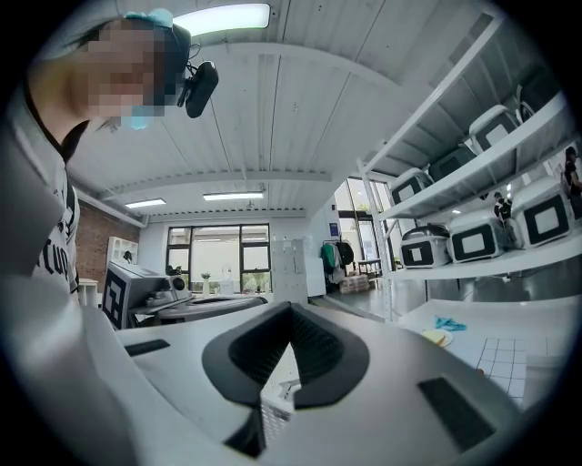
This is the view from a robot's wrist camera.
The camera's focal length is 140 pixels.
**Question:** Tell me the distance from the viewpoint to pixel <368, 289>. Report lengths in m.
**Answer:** 3.07

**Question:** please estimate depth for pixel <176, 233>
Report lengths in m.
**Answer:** 3.68

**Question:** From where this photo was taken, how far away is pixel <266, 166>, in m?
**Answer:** 2.24

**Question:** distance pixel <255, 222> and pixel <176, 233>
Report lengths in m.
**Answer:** 2.65

